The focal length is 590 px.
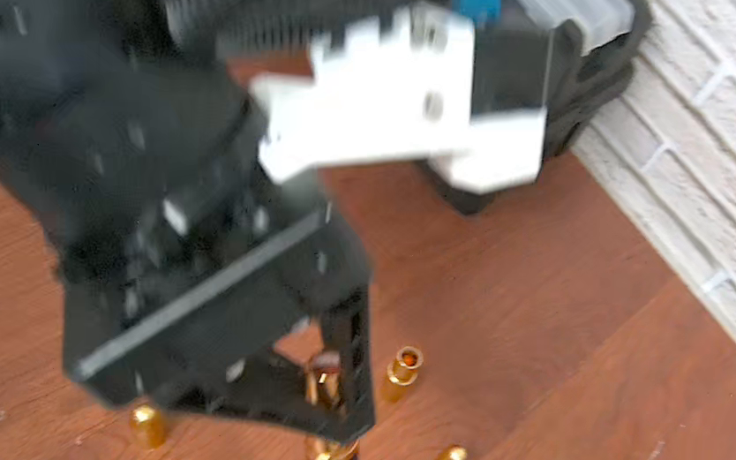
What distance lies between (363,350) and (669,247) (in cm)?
51.8

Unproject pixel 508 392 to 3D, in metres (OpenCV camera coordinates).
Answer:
(0.116, 0.124, 0.465)

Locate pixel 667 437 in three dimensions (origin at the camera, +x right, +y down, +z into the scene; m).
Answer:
(0.262, 0.169, 0.463)

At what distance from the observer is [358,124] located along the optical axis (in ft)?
0.577

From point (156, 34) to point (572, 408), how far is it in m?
0.424

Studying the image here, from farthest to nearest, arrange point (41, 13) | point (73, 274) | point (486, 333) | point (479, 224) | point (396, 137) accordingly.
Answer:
point (479, 224)
point (486, 333)
point (396, 137)
point (73, 274)
point (41, 13)

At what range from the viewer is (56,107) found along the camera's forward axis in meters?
0.137

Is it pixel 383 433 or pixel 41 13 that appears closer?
pixel 41 13

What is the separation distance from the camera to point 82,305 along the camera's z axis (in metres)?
0.153

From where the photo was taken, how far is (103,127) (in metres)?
0.140

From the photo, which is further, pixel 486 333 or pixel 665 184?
pixel 665 184

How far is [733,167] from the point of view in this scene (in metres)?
0.519

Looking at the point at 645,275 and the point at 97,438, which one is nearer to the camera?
the point at 97,438

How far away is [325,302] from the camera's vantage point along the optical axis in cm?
16.3

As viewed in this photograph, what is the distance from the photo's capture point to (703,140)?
538mm

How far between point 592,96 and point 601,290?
16.7cm

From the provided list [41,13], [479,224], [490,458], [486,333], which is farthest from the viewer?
[479,224]

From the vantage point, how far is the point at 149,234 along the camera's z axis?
0.148 meters

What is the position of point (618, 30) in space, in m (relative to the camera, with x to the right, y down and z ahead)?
(0.202, -0.149, 0.464)

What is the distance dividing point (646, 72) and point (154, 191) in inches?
21.74

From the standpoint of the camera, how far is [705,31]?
0.507 metres

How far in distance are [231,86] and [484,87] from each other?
0.254 ft

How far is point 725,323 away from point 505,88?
1.697ft
